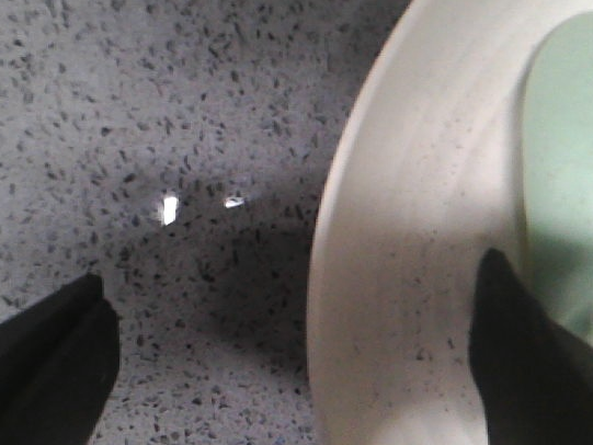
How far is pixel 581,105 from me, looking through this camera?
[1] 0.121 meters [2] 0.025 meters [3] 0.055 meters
1
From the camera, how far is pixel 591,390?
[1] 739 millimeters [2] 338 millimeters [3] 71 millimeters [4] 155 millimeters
3
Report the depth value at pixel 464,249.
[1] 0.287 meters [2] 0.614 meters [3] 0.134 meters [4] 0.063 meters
3
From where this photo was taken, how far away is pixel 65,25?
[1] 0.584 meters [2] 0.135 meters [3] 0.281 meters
2
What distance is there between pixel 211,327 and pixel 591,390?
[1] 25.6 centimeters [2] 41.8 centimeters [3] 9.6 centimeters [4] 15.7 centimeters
3
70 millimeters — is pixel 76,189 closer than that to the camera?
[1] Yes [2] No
2
